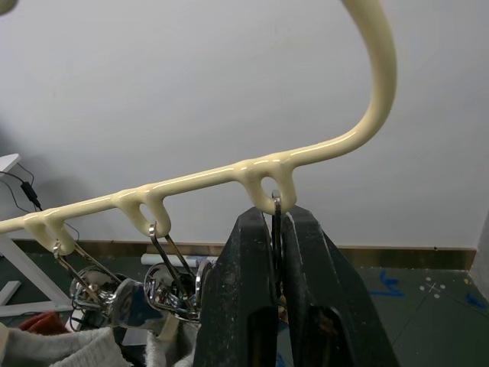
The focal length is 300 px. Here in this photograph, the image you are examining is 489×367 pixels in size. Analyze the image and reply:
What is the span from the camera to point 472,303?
892 mm

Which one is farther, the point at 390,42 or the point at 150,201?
the point at 150,201

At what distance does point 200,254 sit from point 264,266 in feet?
3.853

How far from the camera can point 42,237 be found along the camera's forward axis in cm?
11.5

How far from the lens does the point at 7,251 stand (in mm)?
955

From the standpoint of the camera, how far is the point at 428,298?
0.927m

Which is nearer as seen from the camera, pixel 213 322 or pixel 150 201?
pixel 213 322

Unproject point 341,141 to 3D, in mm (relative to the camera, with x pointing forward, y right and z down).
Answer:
(82, 26, -11)

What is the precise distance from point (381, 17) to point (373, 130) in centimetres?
2.6

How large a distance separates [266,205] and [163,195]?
0.117 ft

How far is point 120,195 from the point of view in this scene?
0.104m

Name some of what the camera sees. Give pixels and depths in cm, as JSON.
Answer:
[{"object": "end clip", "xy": [275, 209], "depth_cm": 9.0}]

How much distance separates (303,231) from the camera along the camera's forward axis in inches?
3.03

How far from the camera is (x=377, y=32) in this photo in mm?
64

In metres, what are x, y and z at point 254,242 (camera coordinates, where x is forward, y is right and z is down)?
(0.074, 0.002, 0.015)

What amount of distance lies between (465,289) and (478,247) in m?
0.143

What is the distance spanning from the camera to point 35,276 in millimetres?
1024

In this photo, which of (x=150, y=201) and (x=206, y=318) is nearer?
(x=206, y=318)
